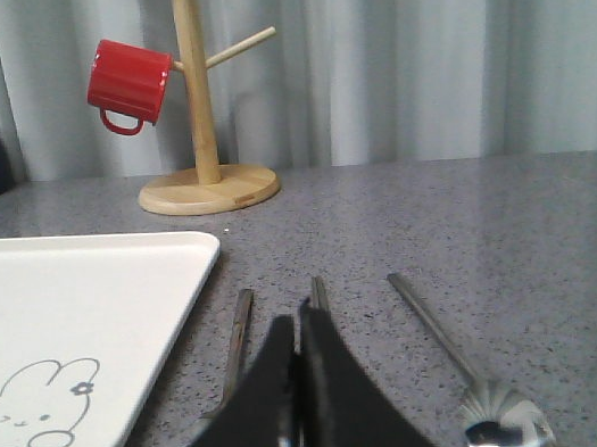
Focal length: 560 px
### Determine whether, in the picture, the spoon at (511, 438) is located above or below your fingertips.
below

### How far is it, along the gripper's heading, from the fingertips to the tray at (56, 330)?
201 millimeters

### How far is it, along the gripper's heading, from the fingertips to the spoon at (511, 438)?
87 millimeters

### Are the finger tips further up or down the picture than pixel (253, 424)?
up

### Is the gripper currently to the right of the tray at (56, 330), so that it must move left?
yes

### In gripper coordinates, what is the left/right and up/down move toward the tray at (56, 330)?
left: 151 millimeters, then down: 128 millimeters

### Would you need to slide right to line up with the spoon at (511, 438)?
yes

